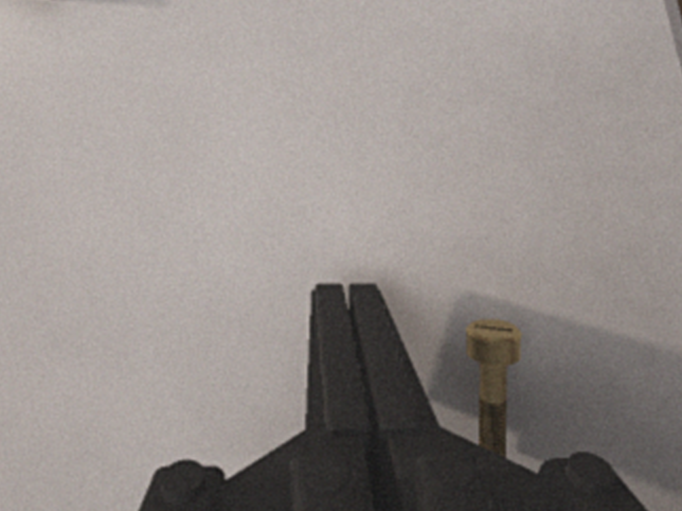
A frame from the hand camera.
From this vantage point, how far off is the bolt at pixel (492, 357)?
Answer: 4.1in
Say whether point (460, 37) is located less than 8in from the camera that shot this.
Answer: yes
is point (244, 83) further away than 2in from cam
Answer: yes
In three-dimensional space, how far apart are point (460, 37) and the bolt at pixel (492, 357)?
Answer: 2.2in
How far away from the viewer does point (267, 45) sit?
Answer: 4.3in
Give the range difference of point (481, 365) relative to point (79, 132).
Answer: -1.0in
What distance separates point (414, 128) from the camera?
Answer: 4.1in
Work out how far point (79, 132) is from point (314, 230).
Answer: 2.6in
